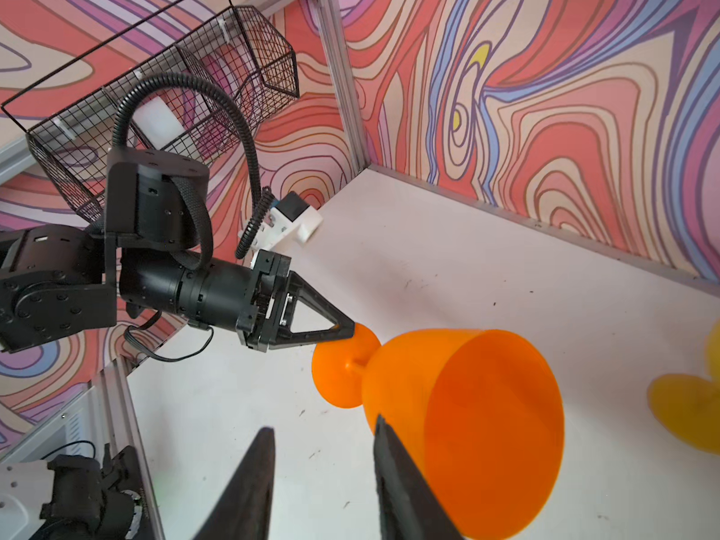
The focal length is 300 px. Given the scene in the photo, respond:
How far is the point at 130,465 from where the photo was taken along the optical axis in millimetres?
432

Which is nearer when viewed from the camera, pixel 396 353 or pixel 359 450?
pixel 396 353

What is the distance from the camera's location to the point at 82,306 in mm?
185

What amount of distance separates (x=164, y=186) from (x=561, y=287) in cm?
52.1

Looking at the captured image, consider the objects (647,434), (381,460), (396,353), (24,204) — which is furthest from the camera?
(24,204)

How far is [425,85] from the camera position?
1.912 feet

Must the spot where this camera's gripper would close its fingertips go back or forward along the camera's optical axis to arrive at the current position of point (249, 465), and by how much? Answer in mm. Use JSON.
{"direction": "back", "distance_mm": 21}

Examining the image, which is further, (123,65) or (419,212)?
(419,212)

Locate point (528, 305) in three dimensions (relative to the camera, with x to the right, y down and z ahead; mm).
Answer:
(241, 49, 478)

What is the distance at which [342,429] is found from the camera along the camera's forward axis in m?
0.418

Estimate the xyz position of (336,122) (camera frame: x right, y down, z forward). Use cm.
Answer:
(-6.3, -33.8, 73.8)

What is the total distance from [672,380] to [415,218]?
406mm

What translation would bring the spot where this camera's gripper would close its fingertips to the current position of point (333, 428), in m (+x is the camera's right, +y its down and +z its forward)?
(-0.026, 0.157, 0.329)

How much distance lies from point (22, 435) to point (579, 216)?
109.1 centimetres

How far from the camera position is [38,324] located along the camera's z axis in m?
0.174

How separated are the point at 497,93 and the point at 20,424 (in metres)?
1.029

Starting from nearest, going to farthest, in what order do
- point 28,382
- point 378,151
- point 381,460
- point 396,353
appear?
point 381,460 < point 396,353 < point 28,382 < point 378,151

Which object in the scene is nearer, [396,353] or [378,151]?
[396,353]

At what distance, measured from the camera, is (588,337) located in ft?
1.432

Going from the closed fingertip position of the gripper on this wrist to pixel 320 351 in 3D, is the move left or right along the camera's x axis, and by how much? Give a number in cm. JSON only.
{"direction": "left", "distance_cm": 2.4}

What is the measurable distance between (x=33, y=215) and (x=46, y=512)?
39.4cm

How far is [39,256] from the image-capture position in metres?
0.174

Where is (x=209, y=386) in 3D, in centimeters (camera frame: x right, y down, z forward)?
(-26.5, 19.2, 49.9)

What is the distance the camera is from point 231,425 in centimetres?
45.0

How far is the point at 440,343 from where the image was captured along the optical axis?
0.151 metres

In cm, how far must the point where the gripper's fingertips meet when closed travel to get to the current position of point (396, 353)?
8.3

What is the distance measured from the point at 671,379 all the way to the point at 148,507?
68.2 cm
